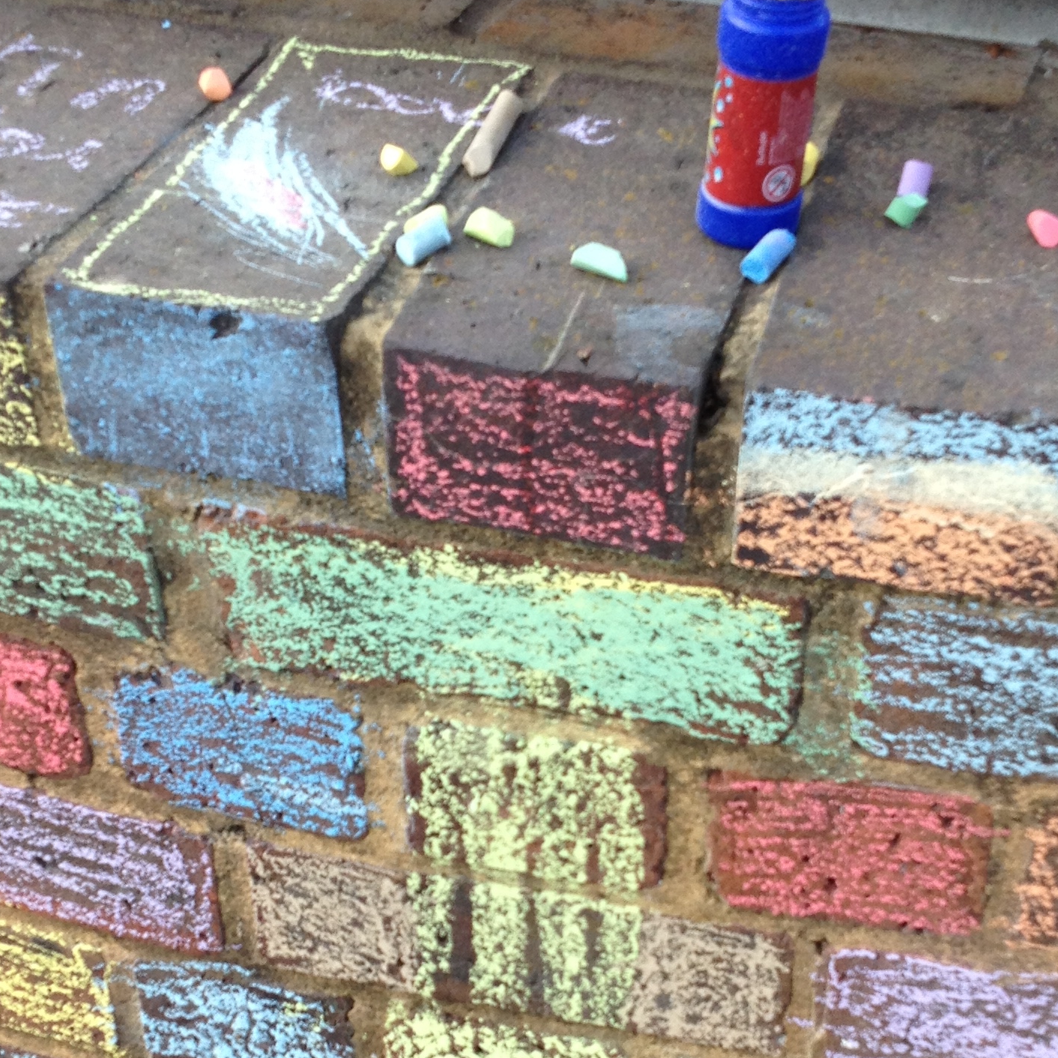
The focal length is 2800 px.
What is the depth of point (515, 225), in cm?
102.2
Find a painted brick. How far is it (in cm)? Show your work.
Location: (511, 629)
Edge pixels: (219, 575), (797, 679)
Size in the image = √((797 - 219)² + (679 - 575)²) = 587 px
Real size ≈ 21.4 cm
Depth = focal length × real size / size in the image = 2800 × 21.4 / 587 = 102.1 cm
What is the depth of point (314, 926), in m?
1.117
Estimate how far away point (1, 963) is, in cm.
117.8
